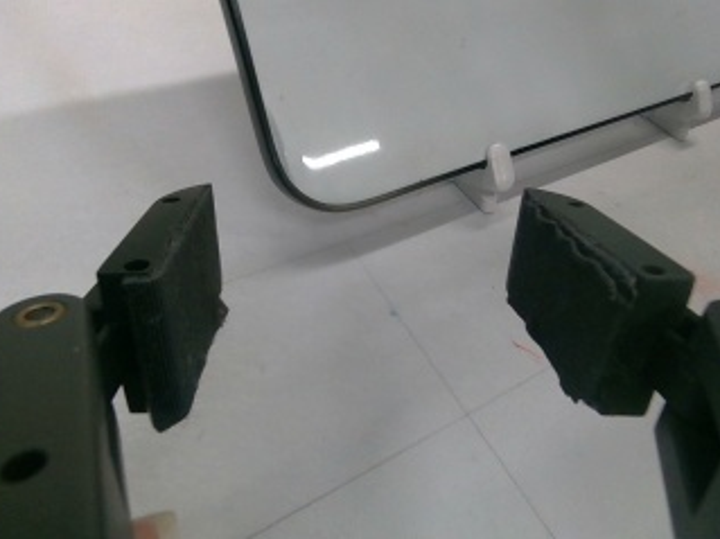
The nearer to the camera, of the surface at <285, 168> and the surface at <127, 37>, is the surface at <285, 168>.
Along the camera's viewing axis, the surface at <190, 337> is 8.7cm out.
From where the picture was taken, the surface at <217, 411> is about 16.8cm away.
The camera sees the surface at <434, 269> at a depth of 22.5cm.
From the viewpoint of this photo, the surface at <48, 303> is 7.5cm away.
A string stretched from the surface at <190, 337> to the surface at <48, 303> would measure 2.3cm.
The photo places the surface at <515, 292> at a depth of 10.9cm.
